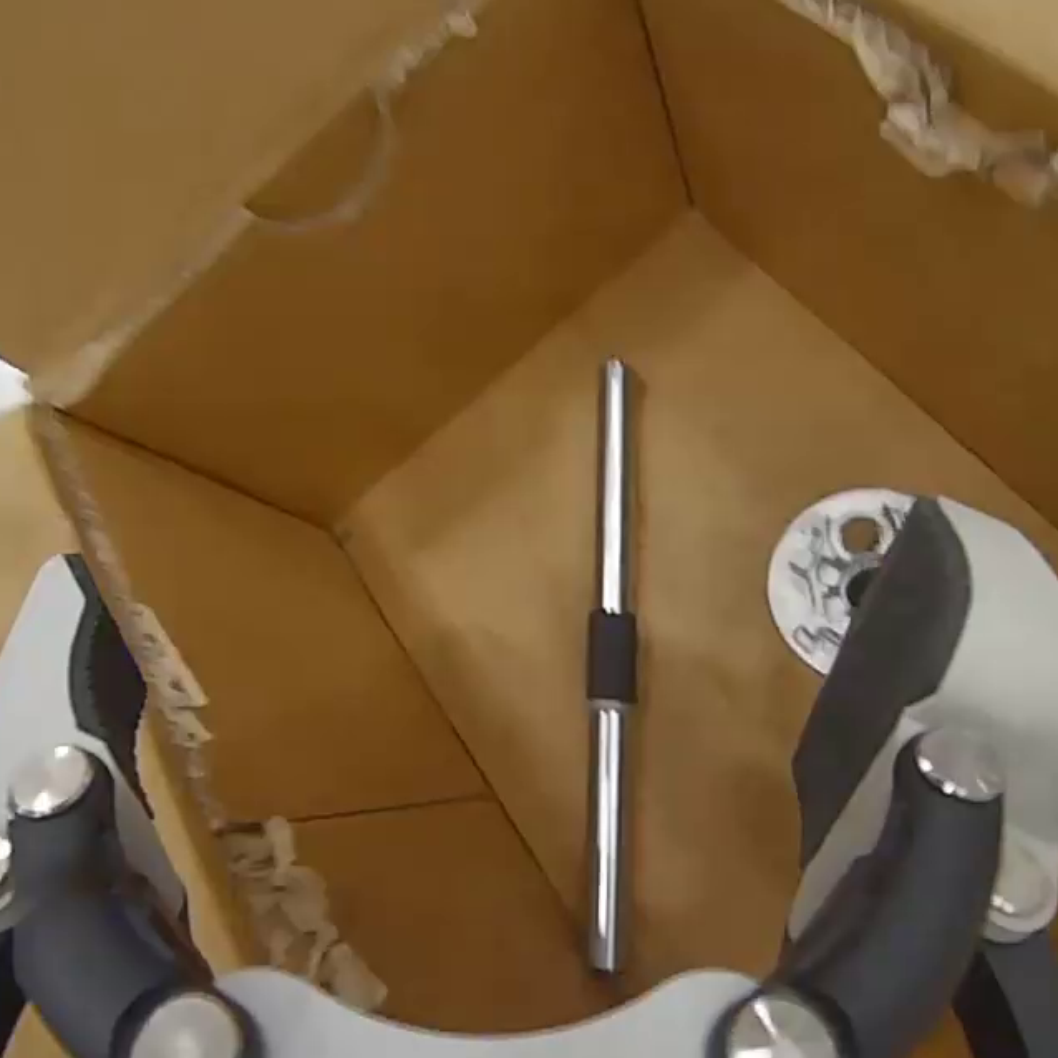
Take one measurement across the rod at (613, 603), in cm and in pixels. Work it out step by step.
Real size ≈ 21.6 cm
Edge pixels: (600, 972), (623, 362)
Size in pixels = √((623 − 600)² + (972 − 362)²) = 610 px
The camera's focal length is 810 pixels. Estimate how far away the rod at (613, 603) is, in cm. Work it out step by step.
Depth = focal length × real size / size in pixels = 810 × 21.6 / 610 = 28.7 cm
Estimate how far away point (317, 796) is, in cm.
22.1
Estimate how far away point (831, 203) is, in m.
0.236
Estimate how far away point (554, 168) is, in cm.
29.0
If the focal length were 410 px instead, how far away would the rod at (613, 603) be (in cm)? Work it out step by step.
Depth = focal length × real size / size in pixels = 410 × 21.6 / 610 = 14.5 cm
